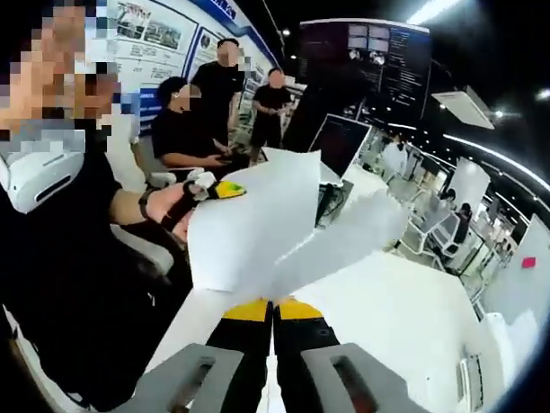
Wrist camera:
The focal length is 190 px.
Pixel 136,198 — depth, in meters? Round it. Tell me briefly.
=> Seen from the camera, pixel 136,198 lies at a depth of 0.34 m.
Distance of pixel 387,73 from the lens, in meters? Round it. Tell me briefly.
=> The range from the camera to pixel 387,73 is 0.45 m.
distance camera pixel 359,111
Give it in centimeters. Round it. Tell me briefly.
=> The z-distance from the camera to pixel 359,111 is 67 cm.
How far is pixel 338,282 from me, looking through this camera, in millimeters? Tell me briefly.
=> Seen from the camera, pixel 338,282 lies at a depth of 439 mm.
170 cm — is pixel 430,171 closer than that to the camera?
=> nope
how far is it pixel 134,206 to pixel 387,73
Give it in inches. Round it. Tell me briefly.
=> Pixel 134,206 and pixel 387,73 sit about 33 in from each other.
